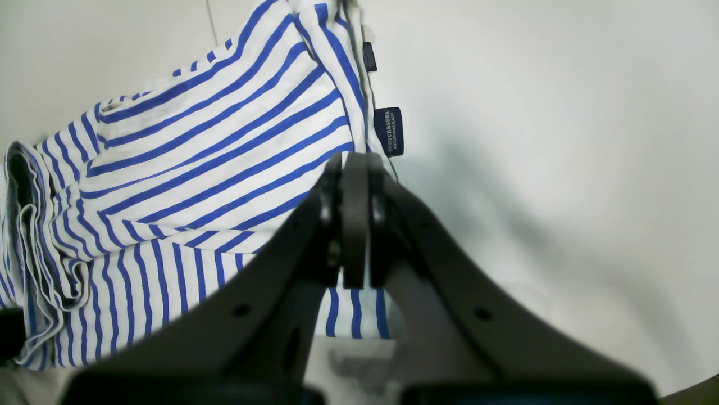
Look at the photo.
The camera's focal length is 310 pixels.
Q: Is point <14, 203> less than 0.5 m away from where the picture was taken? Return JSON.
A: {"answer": true}
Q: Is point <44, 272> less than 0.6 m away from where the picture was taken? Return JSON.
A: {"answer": true}
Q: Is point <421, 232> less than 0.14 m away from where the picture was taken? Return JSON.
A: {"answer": true}
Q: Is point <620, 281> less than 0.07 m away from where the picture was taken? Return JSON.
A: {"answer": false}
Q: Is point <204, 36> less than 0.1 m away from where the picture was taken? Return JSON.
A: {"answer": false}
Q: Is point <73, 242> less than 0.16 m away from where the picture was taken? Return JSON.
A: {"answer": false}
